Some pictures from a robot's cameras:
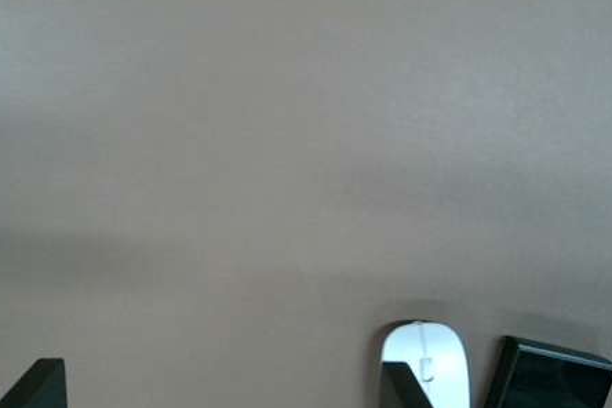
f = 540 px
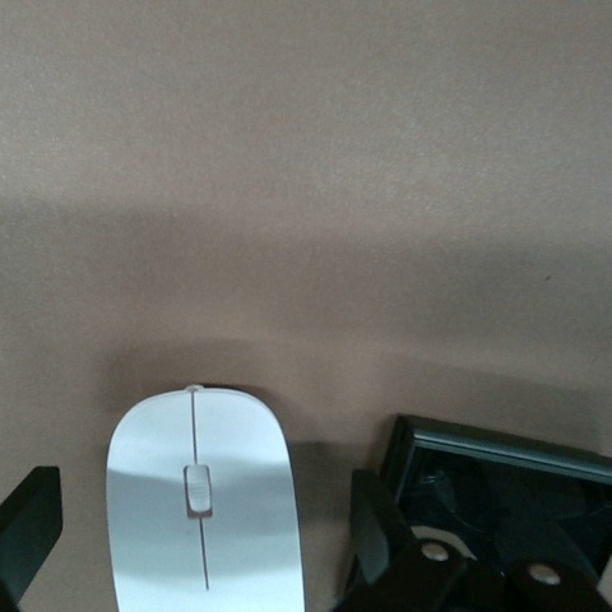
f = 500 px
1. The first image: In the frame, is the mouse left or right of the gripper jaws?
Right.
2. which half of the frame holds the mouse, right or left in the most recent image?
Left.
